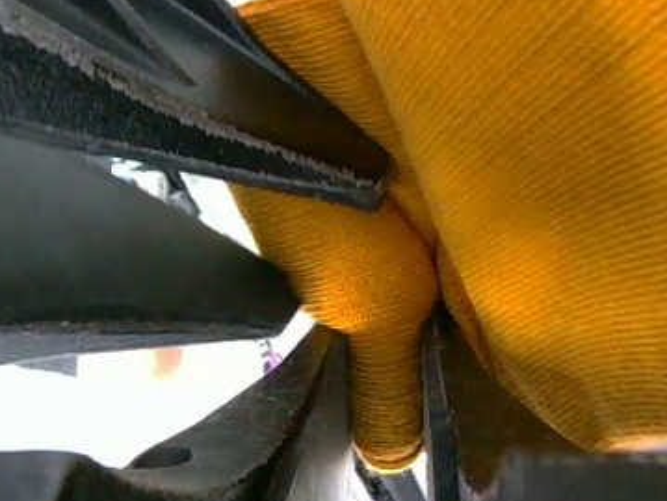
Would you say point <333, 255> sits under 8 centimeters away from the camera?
no

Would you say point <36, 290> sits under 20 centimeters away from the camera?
yes

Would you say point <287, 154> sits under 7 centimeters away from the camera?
no

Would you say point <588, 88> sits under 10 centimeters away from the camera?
yes

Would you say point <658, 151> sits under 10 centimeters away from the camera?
yes

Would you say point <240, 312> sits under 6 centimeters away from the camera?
no

